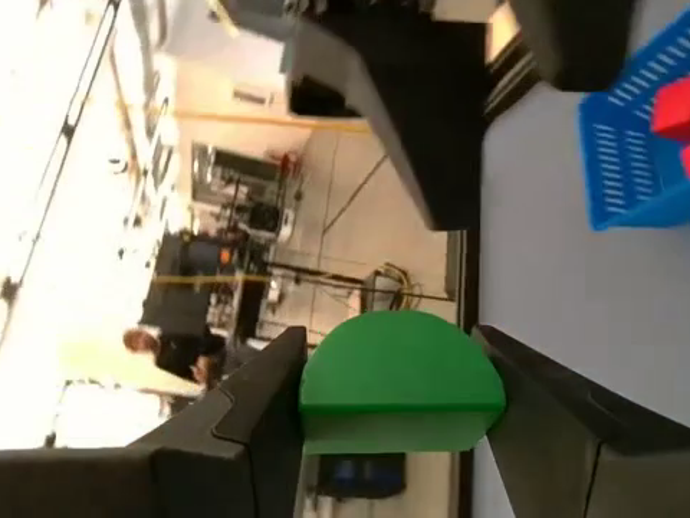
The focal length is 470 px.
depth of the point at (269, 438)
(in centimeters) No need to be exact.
7 centimeters or so.
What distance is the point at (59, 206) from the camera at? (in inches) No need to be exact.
About 142 inches from the camera.
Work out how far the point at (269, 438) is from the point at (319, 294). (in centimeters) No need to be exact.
It's about 339 centimeters.
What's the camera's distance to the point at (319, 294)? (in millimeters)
The depth is 3440 millimeters.
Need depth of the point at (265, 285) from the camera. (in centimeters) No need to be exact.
Its depth is about 307 centimeters.
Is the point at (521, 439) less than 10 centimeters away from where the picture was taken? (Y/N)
Y.
